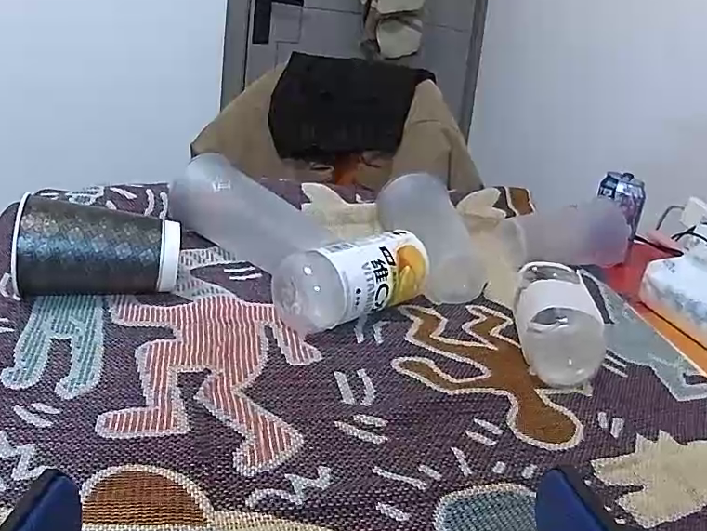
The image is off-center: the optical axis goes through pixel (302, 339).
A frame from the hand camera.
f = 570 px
Taking the camera as the origin, where is the yellow-labelled bottle? Express it as x, y, z in centimeters along x right, y down, z forward.
[3.6, -2.3, 42.8]
position of the frosted cup wrt camera, x right, y down, z forward, units centimeters?
[-5.5, -8.7, 52.9]
